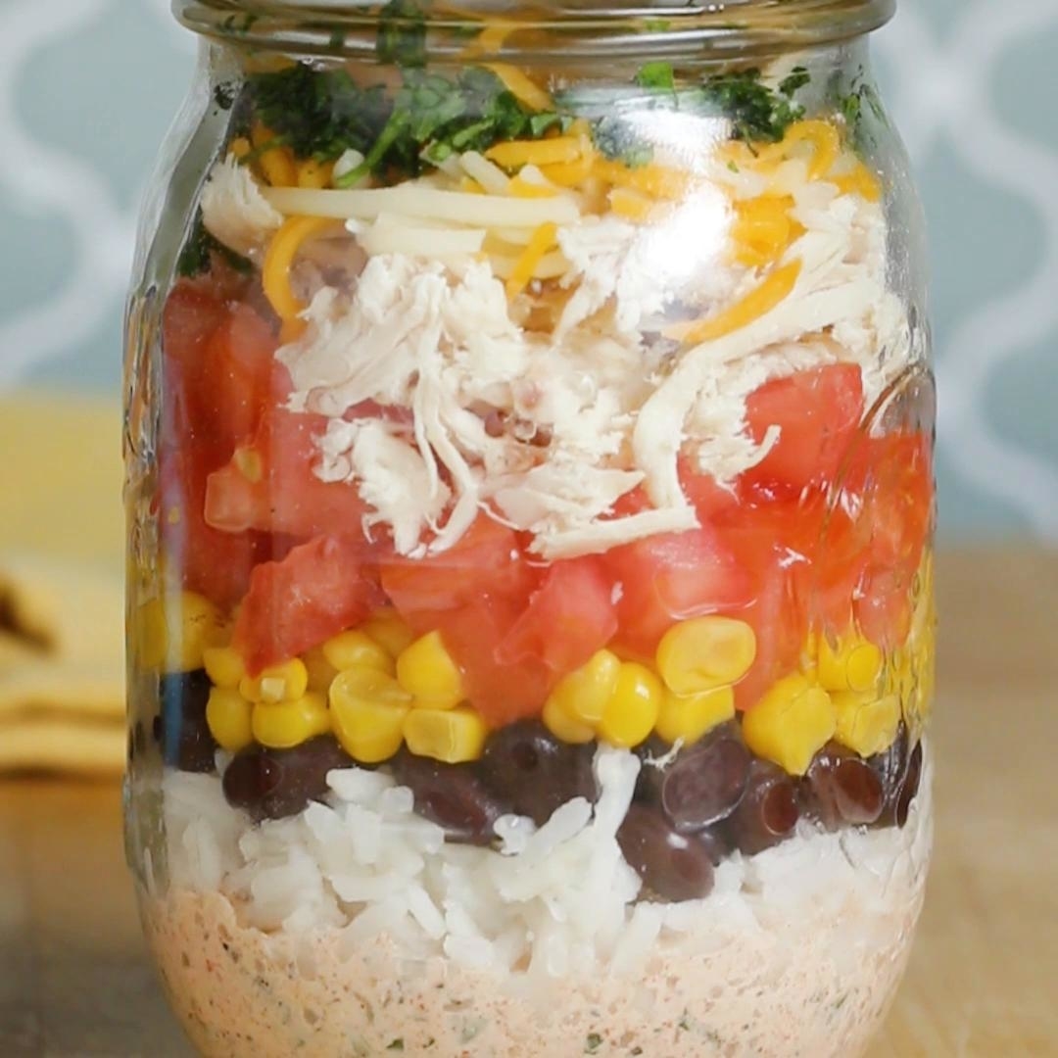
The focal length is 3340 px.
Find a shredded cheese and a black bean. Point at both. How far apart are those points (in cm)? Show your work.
Shredded cheese: pixel (425, 206), depth ≈ 31.8 cm
Black bean: pixel (281, 777), depth ≈ 33.3 cm
Difference across the image ≈ 5.7 cm
Depth difference = 33.3 − 31.8 = 1.5 cm
Straight-line distance = √(difference across the image² + depth difference²) = √(5.7² + 1.5²) = 5.9 cm
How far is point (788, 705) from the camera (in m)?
0.335
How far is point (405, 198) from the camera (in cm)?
31.9
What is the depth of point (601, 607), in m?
0.323
